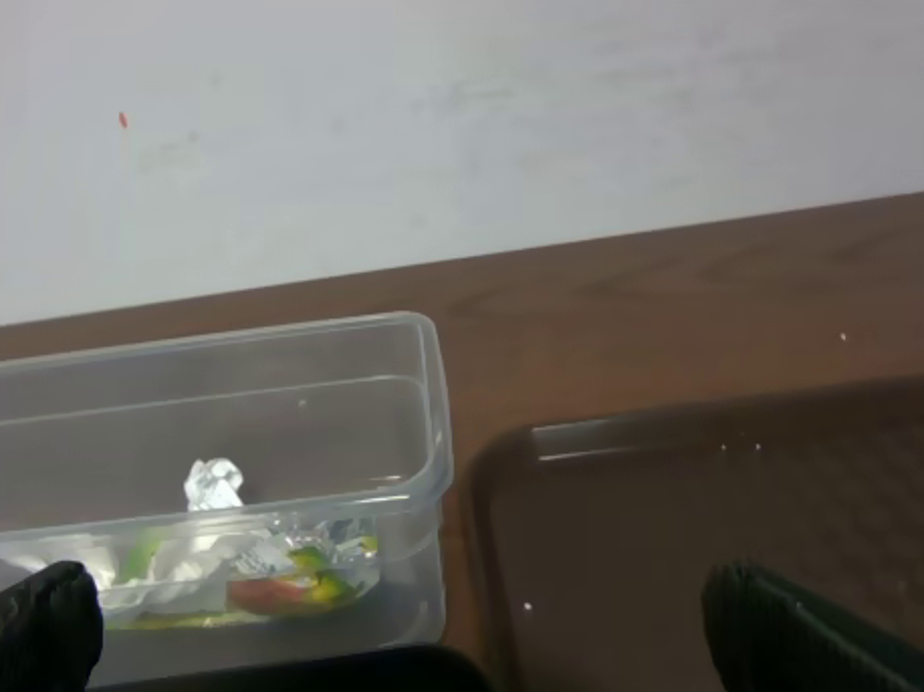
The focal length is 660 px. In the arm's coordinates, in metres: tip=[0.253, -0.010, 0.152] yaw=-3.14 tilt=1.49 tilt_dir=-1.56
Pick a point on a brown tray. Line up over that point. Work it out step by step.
Brown tray: at (862, 485)
Spot straight below the gripper: below the picture
Error right in the picture: about 0.207 m
Error up in the picture: about 0.175 m
Picture right, in the arm's axes = (cos(yaw), sin(yaw)) = (cos(-3.14), sin(-3.14)) = (-1.000, -0.002)
Picture up, in the arm's axes = (-sin(yaw), cos(yaw)) = (0.002, -1.000)
Move = error right * picture right + error up * picture up = 0.207 * (-1.000, -0.002) + 0.175 * (0.002, -1.000) = (-0.207, -0.175) m
Goal = tip + move = (0.253, -0.010) + (-0.207, -0.175) = (0.046, -0.185) m
Length of the move = sqrt((-0.207)^2 + (-0.175)^2) = 0.271 m
Lined up before the move (within 0.02 m)? 0.271 >= 0.02, so no
